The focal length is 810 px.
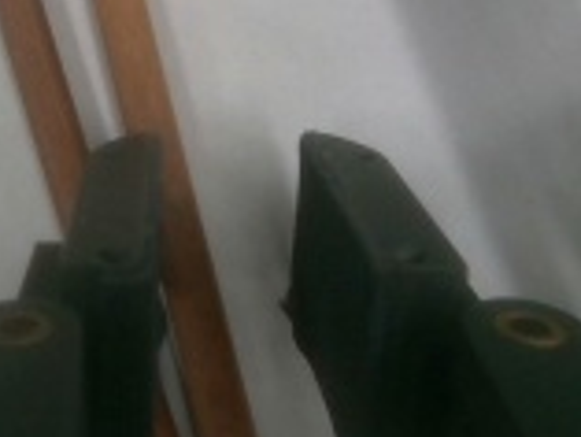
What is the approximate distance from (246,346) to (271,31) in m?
0.046

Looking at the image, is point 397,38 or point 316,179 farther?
point 397,38

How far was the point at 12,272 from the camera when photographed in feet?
0.372

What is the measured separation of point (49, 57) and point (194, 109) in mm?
22

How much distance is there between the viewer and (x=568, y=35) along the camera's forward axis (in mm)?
126

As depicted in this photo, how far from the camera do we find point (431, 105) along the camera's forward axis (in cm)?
12.3

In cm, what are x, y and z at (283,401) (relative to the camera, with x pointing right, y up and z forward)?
(-0.2, -2.7, 12.2)

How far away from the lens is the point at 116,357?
70 mm

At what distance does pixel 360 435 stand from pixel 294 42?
6.2 cm

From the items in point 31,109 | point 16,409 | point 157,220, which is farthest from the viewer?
point 31,109

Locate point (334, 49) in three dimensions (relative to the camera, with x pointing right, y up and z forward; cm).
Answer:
(0.6, 2.5, 12.0)

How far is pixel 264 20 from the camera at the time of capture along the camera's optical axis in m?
0.118

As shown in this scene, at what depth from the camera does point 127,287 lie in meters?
0.069

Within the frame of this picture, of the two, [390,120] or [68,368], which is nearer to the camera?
[68,368]

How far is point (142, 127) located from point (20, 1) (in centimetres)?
2.6

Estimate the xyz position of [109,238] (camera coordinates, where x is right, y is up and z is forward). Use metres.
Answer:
(-0.017, -0.002, 0.074)

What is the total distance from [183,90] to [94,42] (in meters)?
0.015

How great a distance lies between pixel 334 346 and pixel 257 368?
0.040 meters

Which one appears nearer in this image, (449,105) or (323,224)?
(323,224)

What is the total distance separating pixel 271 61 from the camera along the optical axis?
118 mm

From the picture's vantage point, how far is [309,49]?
119 mm

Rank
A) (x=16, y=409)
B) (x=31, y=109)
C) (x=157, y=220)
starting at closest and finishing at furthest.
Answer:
(x=16, y=409), (x=157, y=220), (x=31, y=109)

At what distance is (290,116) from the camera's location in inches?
4.70
